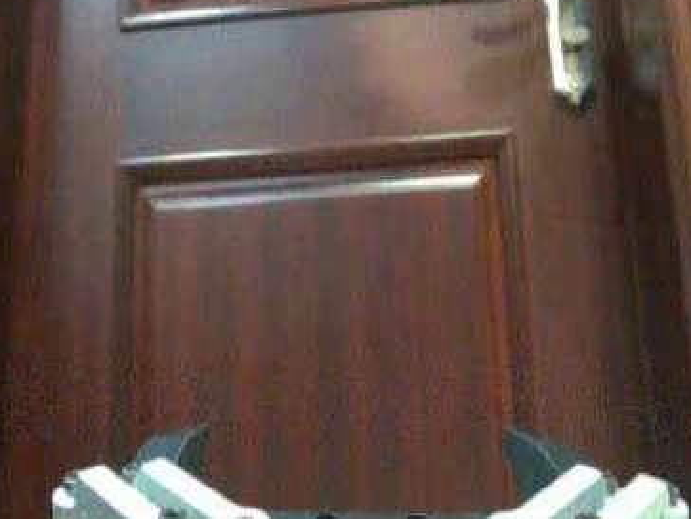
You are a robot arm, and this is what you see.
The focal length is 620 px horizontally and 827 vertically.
### Let me know the depth of the spot at pixel 272,31. (in millimeters) Number only.
710

### Let me know the depth of the spot at pixel 476,378. (in millimeters) Number only.
653

### Depth to the spot at pixel 231,294, please. (in millimeters) Number only.
672

### What depth would a depth sensor at the camera report for the spot at pixel 298,214? (in millimeters) Number only.
681

